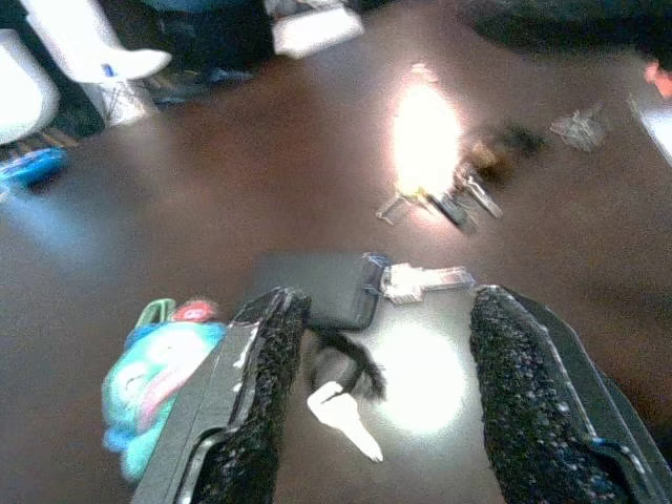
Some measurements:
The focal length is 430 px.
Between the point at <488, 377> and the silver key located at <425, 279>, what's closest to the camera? The point at <488, 377>
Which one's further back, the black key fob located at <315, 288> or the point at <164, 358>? The black key fob located at <315, 288>
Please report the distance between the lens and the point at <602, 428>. Roughly 0.064m
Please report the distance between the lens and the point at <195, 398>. Roughly 0.071m
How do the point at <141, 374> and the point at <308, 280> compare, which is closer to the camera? The point at <141, 374>
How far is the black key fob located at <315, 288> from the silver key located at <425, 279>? Roughly 0.070m
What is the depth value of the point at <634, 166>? Roughly 0.287m
